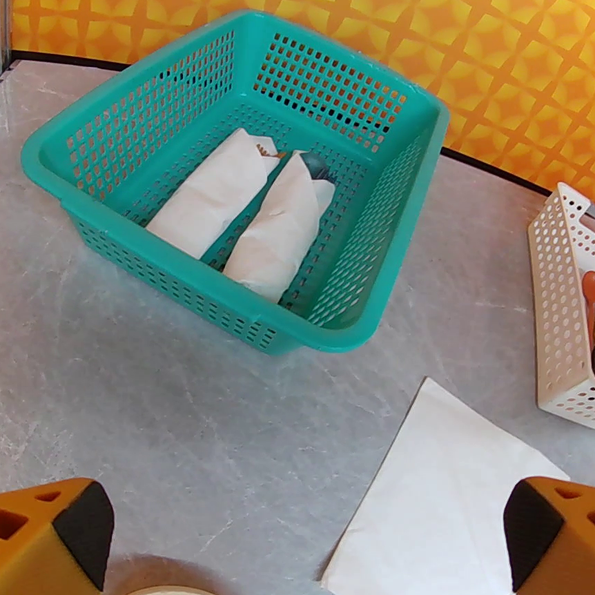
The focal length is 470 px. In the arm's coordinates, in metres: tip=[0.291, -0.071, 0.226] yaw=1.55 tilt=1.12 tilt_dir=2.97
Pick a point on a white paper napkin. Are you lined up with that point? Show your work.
White paper napkin: at (423, 542)
Going straight down, the gripper lands at: (180, 534)
Offset right in the picture ~ 0.178 m
Offset up in the picture ~ -0.009 m
Picture right, in the arm's axes = (cos(yaw), sin(yaw)) = (cos(1.55), sin(1.55)) = (0.021, 1.000)
Picture up, in the arm's axes = (-sin(yaw), cos(yaw)) = (-1.000, 0.021)
Move = offset right * picture right + offset up * picture up = 0.178 * (0.021, 1.000) + (-0.009) * (-1.000, 0.021) = (0.013, 0.178) m
Goal = tip + move = (0.291, -0.071) + (0.013, 0.178) = (0.304, 0.107) m
Length of the move = sqrt(0.013**2 + 0.178**2) = 0.178 m
Lined up (within 0.02 m)? 0.178 >= 0.02, so no
